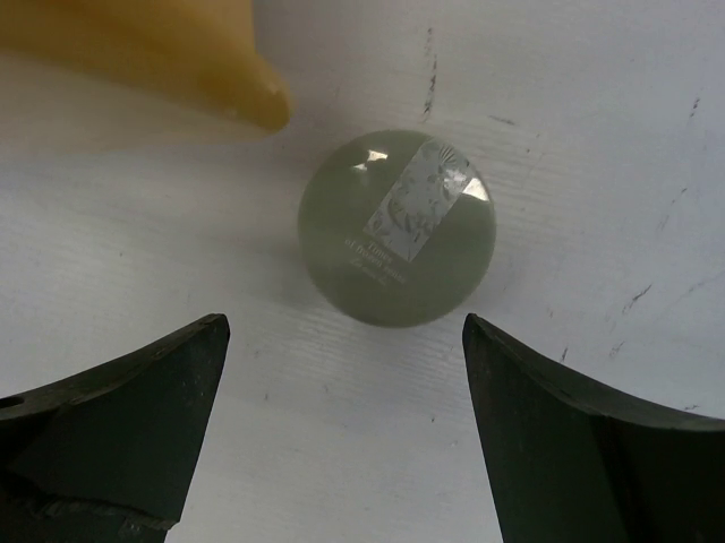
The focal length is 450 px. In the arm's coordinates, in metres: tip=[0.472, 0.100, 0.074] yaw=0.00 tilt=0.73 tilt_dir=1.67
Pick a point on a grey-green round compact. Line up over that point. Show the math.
Grey-green round compact: pixel (399, 221)
Where the gripper would land: (352, 309)
Error right in the image ≈ 0.017 m
Error up in the image ≈ 0.035 m
Image right, in the arm's axes = (cos(yaw), sin(yaw)) = (cos(0.00), sin(0.00)) = (1.000, 0.000)
Image up, in the arm's axes = (-sin(yaw), cos(yaw)) = (0.000, 1.000)
Move = error right × image right + error up × image up = 0.017 × (1.000, 0.000) + 0.035 × (0.000, 1.000) = (0.017, 0.035) m
Target = tip + move = (0.472, 0.100) + (0.017, 0.035) = (0.489, 0.135) m
Length of the move = √(0.017² + 0.035²) = 0.039 m
Lined up to begin with (within 0.02 m)? 0.039 ≥ 0.02, so no
